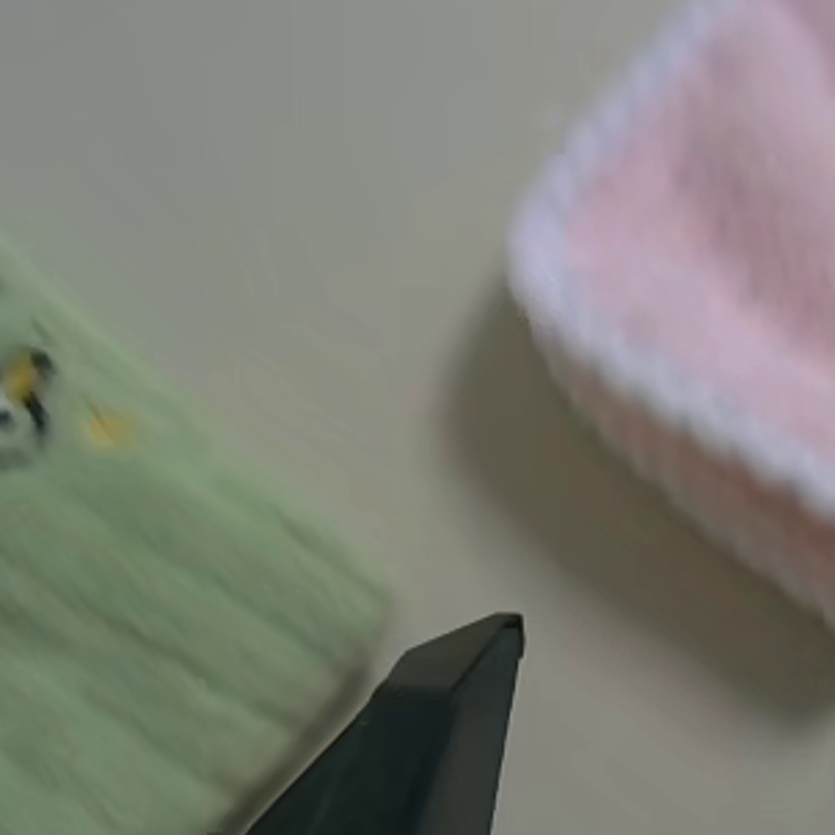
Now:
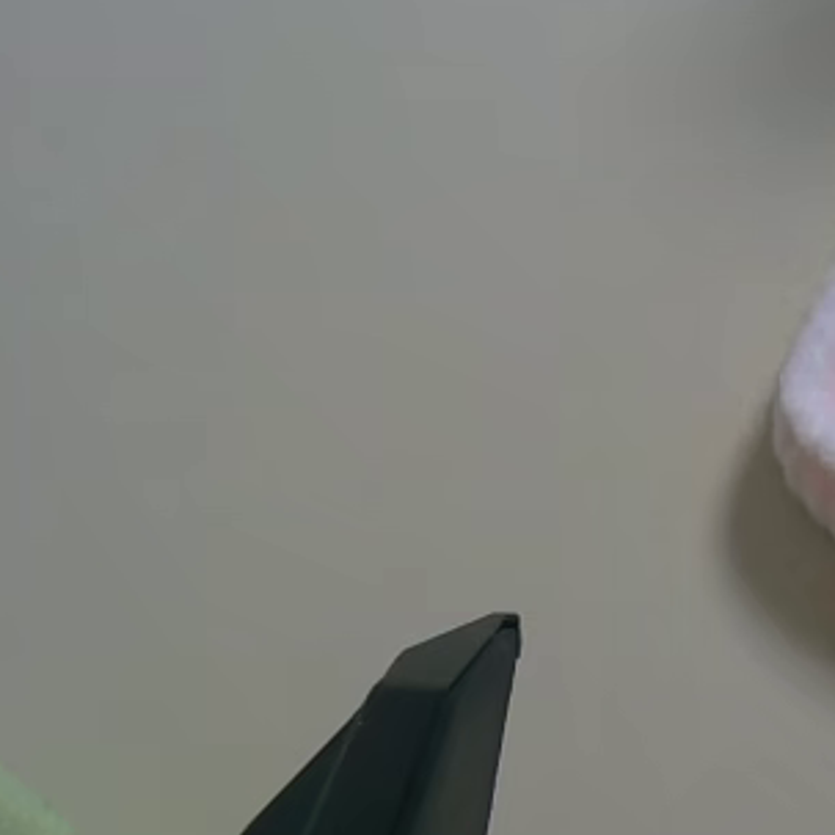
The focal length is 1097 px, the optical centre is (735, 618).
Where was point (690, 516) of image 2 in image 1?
[416, 363]
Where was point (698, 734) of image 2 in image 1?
[389, 611]
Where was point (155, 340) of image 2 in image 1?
out of view
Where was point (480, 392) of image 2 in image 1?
[201, 189]
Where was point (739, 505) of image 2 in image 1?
[472, 355]
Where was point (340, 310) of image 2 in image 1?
[49, 66]
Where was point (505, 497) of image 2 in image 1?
[214, 320]
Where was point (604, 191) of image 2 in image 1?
out of view
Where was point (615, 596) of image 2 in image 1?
[321, 448]
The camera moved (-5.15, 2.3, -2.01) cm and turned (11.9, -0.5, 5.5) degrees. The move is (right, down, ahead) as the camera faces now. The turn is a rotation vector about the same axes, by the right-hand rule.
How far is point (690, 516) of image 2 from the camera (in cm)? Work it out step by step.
Match in image 1: (416, 363)
Lens distortion: small
Without the rotation = (416, 363) rotated by (-11.9, 0.5, -5.5) degrees = (422, 625)
Disparity in x = 422 - 690 = -268 px
Pixels from centre = 422 - 735 = -313 px
Depth = (focal length * move right - pixels from centre * move ahead) / disparity = (1097 * (-5.15) - (-313) * (-2.01)) / (-268) = (-5649.55 - 629.13) / (-268) = -6278.68 / (-268) = 23.4 cm
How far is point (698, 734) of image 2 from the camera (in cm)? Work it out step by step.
Match in image 1: (389, 611)
Lens distortion: small
Without the rotation = (389, 611) rotated by (-11.9, 0.5, -5.5) degrees = (403, 875)
Disparity in x = 403 - 698 = -295 px
Pixels from centre = 403 - 735 = -332 px
Depth = (focal length * move right - pixels from centre * move ahead) / disparity = (1097 * (-5.15) - (-332) * (-2.01)) / (-295) = (-5649.55 - 667.32) / (-295) = -6316.87 / (-295) = 21.4 cm
